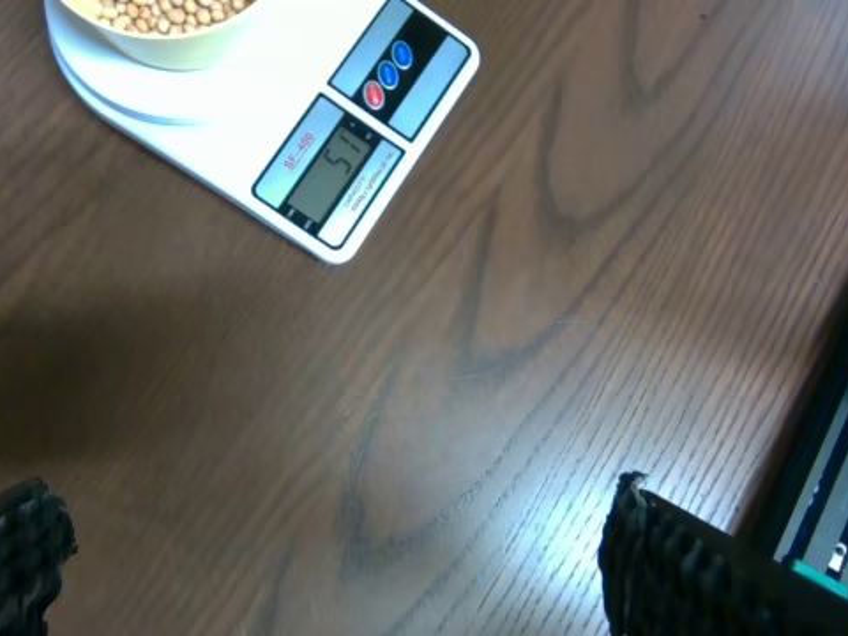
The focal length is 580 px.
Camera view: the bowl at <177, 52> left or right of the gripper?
left
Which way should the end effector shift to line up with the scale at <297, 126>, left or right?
left
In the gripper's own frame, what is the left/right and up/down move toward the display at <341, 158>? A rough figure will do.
1mm right, 15mm up
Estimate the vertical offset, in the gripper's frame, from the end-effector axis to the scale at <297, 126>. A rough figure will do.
31mm up
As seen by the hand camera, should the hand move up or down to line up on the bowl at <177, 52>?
up
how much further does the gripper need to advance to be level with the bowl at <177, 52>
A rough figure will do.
about 207mm
